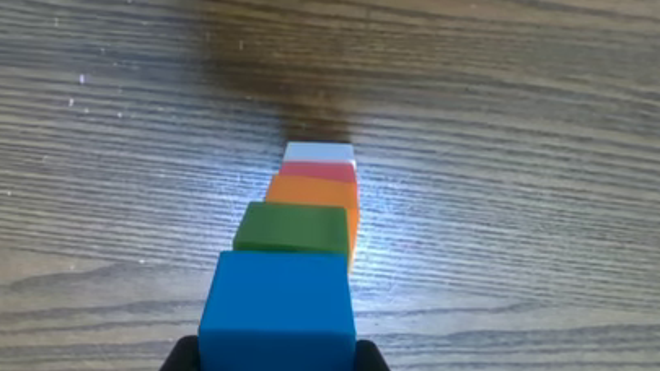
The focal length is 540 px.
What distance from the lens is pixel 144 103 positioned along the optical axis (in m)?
0.21

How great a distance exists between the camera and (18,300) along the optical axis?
0.760 feet

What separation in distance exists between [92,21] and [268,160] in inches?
3.40

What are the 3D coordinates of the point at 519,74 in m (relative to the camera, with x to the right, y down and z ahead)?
(0.070, -0.041, 0.209)

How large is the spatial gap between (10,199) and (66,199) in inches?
0.99

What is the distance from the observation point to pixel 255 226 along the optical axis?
0.12m

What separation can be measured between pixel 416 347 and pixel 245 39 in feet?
0.50

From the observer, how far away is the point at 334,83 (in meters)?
0.21

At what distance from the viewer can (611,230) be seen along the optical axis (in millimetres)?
228

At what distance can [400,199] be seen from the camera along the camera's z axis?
222 millimetres

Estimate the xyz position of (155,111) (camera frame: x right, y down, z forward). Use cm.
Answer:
(-7.0, -3.0, 20.9)

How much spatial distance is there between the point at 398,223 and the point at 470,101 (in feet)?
0.18

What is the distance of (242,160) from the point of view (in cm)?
21.6

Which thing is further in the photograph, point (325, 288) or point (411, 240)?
point (411, 240)

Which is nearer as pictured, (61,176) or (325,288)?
(325,288)

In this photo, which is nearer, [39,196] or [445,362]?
[39,196]

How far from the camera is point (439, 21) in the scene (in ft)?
0.67

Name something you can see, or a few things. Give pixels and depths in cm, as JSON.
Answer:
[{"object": "green cube", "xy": [292, 226], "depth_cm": 11.6}]
